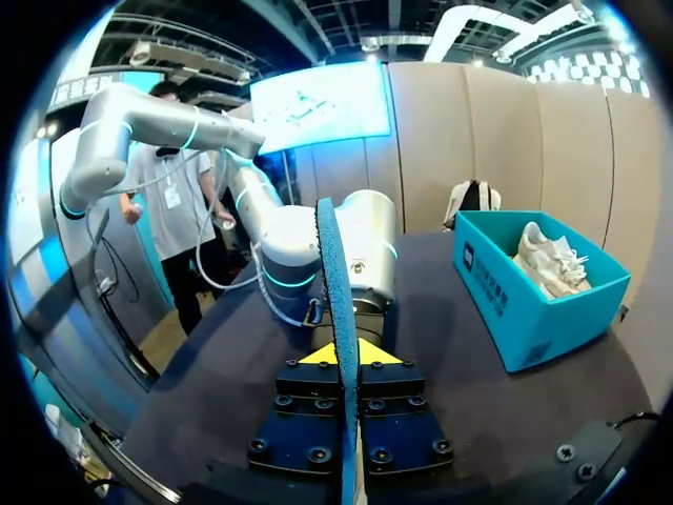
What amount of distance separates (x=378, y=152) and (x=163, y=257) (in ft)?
5.678

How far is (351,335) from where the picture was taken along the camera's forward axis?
0.283 feet

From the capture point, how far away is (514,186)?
1.540 m

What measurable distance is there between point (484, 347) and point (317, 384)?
344mm

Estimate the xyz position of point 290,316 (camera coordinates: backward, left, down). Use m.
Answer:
(-0.443, 0.128, 0.120)

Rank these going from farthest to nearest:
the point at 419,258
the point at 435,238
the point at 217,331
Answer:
1. the point at 435,238
2. the point at 419,258
3. the point at 217,331

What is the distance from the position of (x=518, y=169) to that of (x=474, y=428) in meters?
2.119

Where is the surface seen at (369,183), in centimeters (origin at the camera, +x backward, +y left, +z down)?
(-182.6, -15.5, -64.6)

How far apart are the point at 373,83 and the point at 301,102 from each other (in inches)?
21.86

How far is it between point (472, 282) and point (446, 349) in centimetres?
17.4

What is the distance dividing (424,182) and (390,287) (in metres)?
1.707

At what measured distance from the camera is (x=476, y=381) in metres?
0.251

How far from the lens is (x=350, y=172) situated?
1.805 m

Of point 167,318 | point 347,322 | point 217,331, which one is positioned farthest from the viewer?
point 167,318

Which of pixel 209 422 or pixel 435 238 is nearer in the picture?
pixel 209 422

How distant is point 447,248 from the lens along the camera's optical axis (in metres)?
0.635

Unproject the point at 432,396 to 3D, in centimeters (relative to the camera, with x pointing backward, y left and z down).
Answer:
(-25.1, -11.3, 19.1)

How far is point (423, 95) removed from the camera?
1366 millimetres

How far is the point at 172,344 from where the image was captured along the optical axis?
4.379 ft

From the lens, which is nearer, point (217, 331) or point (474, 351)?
point (474, 351)

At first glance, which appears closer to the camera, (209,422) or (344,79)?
(209,422)

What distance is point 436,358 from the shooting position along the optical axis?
0.308m

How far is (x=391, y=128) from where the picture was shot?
1559mm
